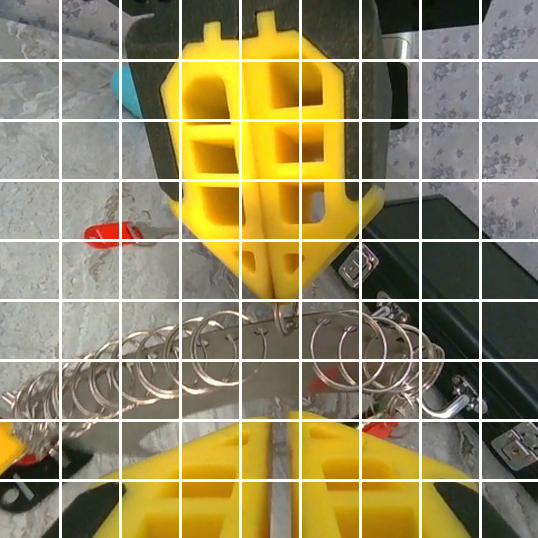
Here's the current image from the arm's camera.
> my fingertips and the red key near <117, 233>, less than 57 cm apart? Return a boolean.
True
